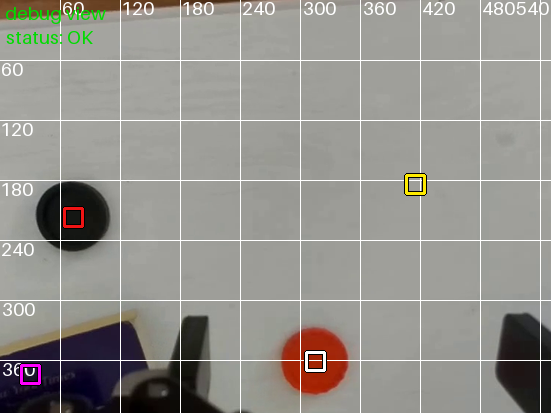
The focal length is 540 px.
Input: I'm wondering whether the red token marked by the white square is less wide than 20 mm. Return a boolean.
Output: false
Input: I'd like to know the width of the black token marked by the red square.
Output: 32 mm, roughly.
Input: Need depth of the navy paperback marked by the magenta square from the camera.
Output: Around 230 mm.
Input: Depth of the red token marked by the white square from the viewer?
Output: 260 mm or so.
